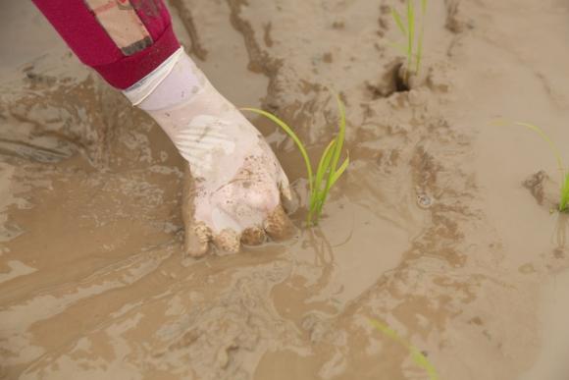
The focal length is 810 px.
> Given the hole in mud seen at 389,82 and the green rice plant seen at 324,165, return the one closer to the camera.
green rice plant
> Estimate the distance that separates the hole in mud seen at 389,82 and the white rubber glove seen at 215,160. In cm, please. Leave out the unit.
22.3
